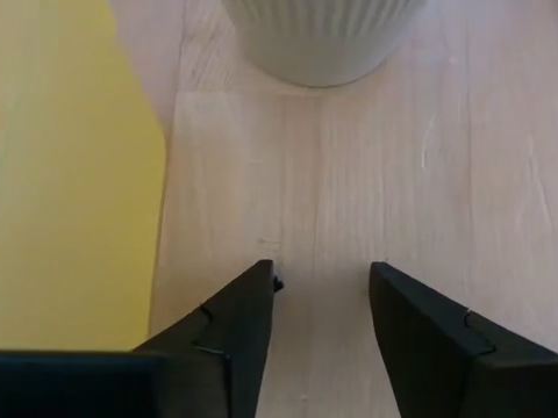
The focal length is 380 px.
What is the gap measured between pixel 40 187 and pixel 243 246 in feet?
0.24

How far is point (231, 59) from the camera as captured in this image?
0.13 meters

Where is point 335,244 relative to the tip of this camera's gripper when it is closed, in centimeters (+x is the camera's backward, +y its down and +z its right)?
(-0.6, -0.9, 0.5)

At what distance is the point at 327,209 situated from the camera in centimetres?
11.7

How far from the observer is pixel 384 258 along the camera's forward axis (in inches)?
4.47

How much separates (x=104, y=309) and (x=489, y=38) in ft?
0.50

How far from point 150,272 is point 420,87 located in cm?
10.4

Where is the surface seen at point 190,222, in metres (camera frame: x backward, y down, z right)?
(-0.117, 0.004, -0.027)

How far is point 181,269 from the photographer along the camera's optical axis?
0.12m

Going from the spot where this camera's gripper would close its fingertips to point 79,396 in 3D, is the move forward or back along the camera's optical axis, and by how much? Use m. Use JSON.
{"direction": "back", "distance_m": 0.073}

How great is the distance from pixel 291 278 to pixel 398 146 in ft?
0.17

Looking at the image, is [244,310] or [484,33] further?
[484,33]

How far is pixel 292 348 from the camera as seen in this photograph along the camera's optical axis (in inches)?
4.38

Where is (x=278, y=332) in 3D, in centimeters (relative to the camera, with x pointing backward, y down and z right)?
(-11.2, 3.7, 0.0)

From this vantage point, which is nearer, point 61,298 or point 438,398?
point 438,398

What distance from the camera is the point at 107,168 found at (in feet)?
0.41

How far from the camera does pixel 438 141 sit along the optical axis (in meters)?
0.12

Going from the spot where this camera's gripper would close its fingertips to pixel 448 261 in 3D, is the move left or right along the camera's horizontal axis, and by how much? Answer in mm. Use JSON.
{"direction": "right", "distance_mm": 39}

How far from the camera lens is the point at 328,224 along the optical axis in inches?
4.59

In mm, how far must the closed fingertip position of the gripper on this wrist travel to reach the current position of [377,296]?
19

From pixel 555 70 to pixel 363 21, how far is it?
0.07m

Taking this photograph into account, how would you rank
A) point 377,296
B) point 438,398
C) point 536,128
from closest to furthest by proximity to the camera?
point 438,398 → point 377,296 → point 536,128

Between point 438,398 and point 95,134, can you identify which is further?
point 95,134

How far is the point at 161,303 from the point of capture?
0.11 metres

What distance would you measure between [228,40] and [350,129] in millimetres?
52

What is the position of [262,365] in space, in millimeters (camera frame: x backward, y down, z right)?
(-89, 37, -4)

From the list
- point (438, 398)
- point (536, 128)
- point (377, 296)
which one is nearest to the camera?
point (438, 398)
